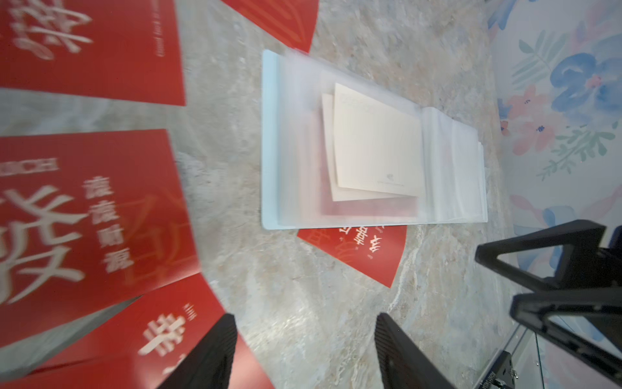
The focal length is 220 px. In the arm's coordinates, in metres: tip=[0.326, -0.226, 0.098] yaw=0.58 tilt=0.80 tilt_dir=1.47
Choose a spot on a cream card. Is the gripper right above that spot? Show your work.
Cream card: at (379, 153)
Going straight down, the gripper lands at: (246, 281)
Offset right in the picture ~ 0.128 m
Offset up in the picture ~ 0.110 m
Picture right, in the arm's axes = (cos(yaw), sin(yaw)) = (cos(0.58), sin(0.58)) = (0.836, 0.548)
Picture up, in the arm's axes = (-sin(yaw), cos(yaw)) = (-0.548, 0.836)
Move = offset right * picture right + offset up * picture up = 0.128 * (0.836, 0.548) + 0.110 * (-0.548, 0.836) = (0.047, 0.162) m
Goal = tip + move = (0.326, -0.226) + (0.047, 0.162) = (0.373, -0.064) m
Length of the move = sqrt(0.047**2 + 0.162**2) = 0.169 m
Lined up (within 0.02 m)? 0.169 >= 0.02, so no
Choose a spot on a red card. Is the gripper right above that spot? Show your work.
Red card: at (85, 47)
Going straight down, the gripper lands at: (246, 281)
Offset right in the picture ~ -0.099 m
Offset up in the picture ~ 0.133 m
Picture right, in the arm's axes = (cos(yaw), sin(yaw)) = (cos(0.58), sin(0.58)) = (0.836, 0.548)
Picture up, in the arm's axes = (-sin(yaw), cos(yaw)) = (-0.548, 0.836)
Move = offset right * picture right + offset up * picture up = -0.099 * (0.836, 0.548) + 0.133 * (-0.548, 0.836) = (-0.156, 0.057) m
Goal = tip + move = (0.326, -0.226) + (-0.156, 0.057) = (0.170, -0.169) m
Length of the move = sqrt((-0.156)**2 + 0.057**2) = 0.166 m
Lined up (within 0.02 m)? 0.166 >= 0.02, so no
